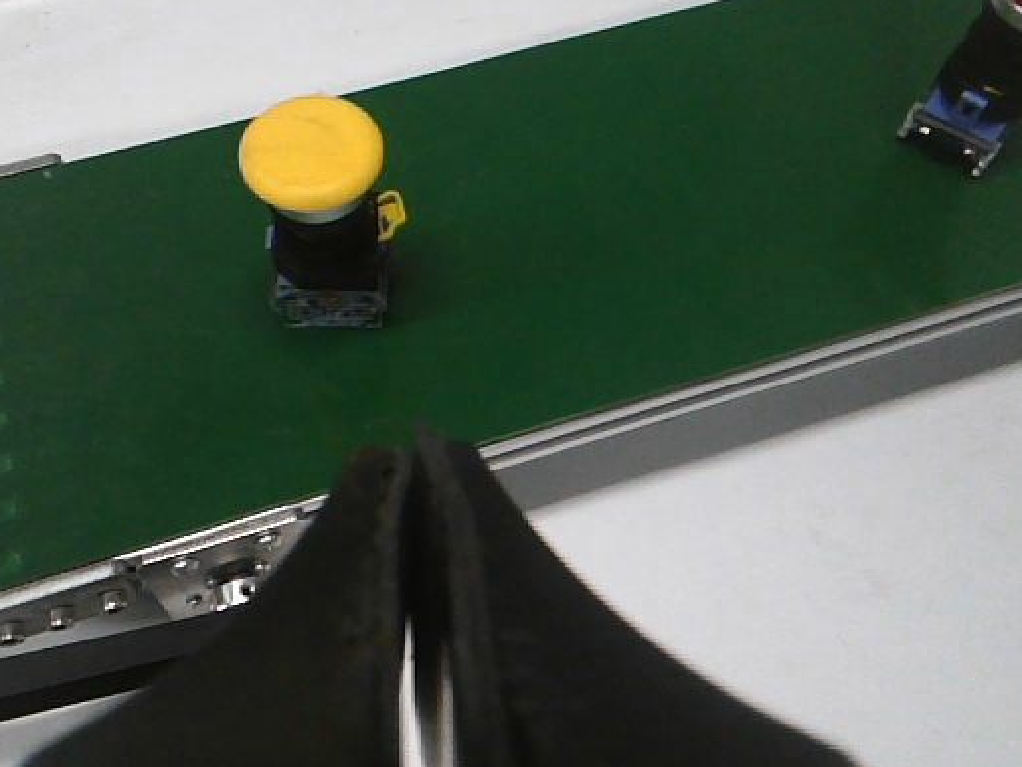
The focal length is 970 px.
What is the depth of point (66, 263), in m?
0.33
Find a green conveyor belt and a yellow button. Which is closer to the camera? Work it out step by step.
Green conveyor belt: at (663, 202), depth ≈ 33.3 cm
Yellow button: at (311, 153), depth ≈ 24.2 cm
Depths: 24.2 < 33.3
Closer to the camera: yellow button
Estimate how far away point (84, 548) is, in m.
0.27
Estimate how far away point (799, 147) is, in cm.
34.4
